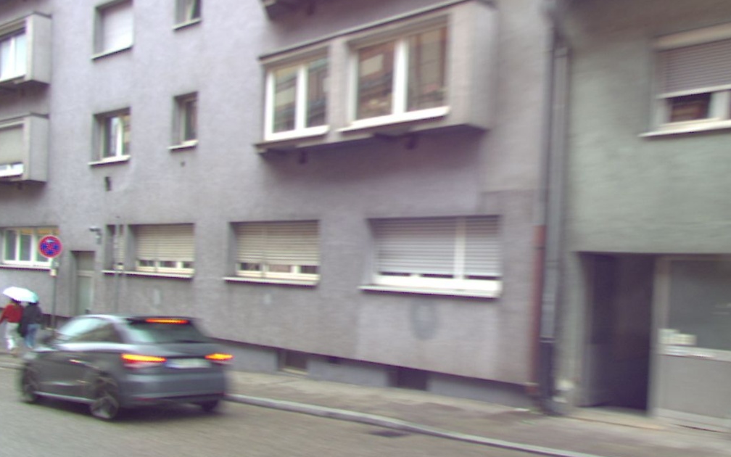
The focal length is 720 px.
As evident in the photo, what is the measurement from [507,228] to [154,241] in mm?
10566

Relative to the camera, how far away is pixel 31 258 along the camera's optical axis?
22.5 metres

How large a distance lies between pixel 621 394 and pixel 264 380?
5.51 m

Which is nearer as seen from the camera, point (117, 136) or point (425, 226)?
point (425, 226)

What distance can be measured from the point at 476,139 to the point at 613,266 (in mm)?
2727

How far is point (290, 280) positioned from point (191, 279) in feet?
10.3

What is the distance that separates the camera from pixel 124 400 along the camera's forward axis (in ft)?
30.1

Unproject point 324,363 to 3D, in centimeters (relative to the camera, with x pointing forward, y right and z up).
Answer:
(1323, -73, -241)

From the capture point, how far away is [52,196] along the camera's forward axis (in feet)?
70.0

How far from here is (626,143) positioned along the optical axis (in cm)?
899

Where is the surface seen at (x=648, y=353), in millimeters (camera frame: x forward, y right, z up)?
(11625, 4747, -2028)

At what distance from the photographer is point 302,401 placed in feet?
35.8

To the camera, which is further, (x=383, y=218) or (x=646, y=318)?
(x=383, y=218)

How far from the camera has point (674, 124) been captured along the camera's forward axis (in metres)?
8.79

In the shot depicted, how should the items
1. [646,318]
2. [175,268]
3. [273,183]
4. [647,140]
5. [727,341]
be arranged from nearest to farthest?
[727,341] → [647,140] → [646,318] → [273,183] → [175,268]

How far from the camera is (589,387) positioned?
959cm

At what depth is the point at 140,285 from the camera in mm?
17880

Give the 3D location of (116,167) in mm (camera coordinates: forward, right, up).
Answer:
(18992, -6163, 1439)

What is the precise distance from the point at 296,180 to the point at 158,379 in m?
6.09

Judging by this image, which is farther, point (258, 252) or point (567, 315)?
point (258, 252)

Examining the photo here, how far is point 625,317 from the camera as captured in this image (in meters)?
10.9

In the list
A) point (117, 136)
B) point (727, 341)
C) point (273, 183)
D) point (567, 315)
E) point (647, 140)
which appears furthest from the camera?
point (117, 136)

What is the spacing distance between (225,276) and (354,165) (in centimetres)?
433
